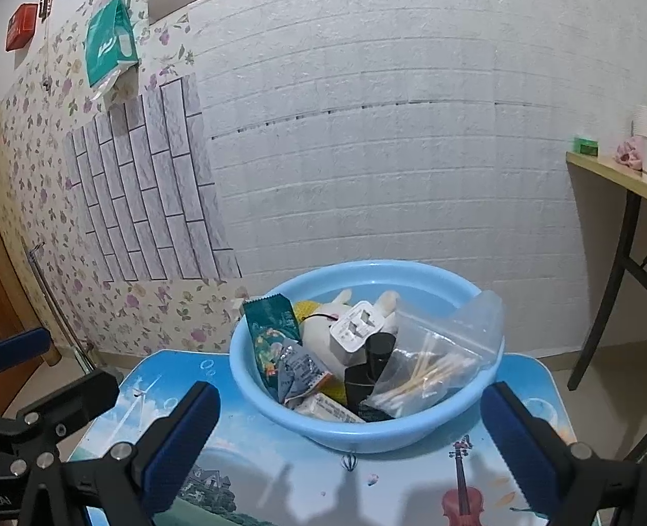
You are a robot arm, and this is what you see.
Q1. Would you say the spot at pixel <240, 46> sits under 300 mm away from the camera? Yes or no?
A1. No

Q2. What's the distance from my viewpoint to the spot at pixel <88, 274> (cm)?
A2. 102.7 cm

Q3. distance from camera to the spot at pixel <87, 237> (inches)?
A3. 37.1 in

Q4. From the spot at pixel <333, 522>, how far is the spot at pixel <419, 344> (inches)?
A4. 6.4 in

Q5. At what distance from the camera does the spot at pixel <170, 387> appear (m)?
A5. 0.368 m

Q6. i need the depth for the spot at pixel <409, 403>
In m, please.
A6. 0.195 m

